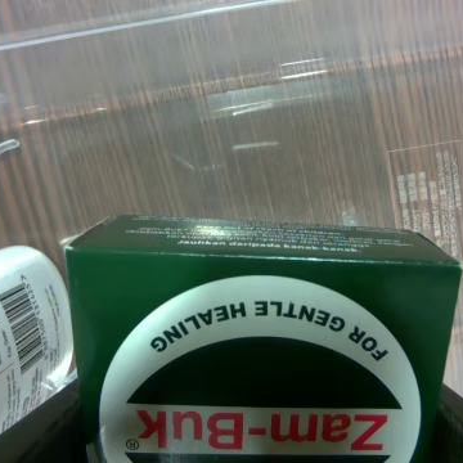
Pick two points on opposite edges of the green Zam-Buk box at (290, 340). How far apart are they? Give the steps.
True span ≈ 6.3 cm
Endpoints: (75, 338), (448, 342)
Span in pixels = √((448 - 75)² + (342 - 338)²) = 373 px
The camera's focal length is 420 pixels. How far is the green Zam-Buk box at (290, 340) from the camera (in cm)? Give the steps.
Distance from the camera = focal length · true span / span in pixels = 420 · 6.3 / 373 = 7.1 cm
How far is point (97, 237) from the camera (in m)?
0.072
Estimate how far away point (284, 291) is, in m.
0.067
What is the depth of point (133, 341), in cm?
6.8
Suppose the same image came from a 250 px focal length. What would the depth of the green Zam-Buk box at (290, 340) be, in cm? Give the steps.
Distance from the camera = focal length · true span / span in pixels = 250 · 6.3 / 373 = 4.2 cm
